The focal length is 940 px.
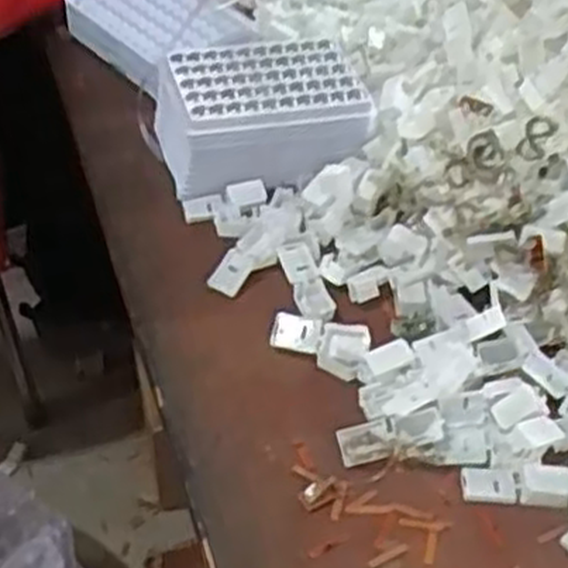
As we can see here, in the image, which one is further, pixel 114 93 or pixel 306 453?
pixel 114 93

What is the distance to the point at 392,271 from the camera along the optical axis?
584 millimetres

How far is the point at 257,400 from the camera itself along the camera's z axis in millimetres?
523

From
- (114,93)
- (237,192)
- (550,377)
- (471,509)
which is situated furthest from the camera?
(114,93)

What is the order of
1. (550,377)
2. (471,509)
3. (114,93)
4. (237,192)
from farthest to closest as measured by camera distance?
(114,93) > (237,192) > (550,377) > (471,509)

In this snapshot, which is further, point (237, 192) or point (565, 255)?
point (237, 192)

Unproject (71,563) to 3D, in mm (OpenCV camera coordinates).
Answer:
(-243, 319, 1048)

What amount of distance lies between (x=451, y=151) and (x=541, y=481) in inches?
9.29

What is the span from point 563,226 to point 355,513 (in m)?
0.21

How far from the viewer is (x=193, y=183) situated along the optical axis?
2.100 ft

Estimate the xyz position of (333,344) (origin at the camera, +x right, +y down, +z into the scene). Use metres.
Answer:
(0.028, 0.035, 0.533)

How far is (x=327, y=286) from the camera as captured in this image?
0.58 metres

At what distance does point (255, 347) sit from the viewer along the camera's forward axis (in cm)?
55.1

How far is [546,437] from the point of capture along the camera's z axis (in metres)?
0.48

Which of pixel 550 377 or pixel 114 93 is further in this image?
pixel 114 93

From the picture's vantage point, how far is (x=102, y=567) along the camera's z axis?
1287 mm

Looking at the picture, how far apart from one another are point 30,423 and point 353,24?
0.92m

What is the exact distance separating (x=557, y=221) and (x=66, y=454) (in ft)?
3.32

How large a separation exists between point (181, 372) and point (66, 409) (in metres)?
0.97

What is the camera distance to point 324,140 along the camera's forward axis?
2.096 ft

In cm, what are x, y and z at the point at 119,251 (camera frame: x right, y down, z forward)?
(-10.7, -2.0, 61.2)

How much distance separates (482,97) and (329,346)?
0.23 metres

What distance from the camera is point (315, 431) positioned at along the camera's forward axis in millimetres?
500
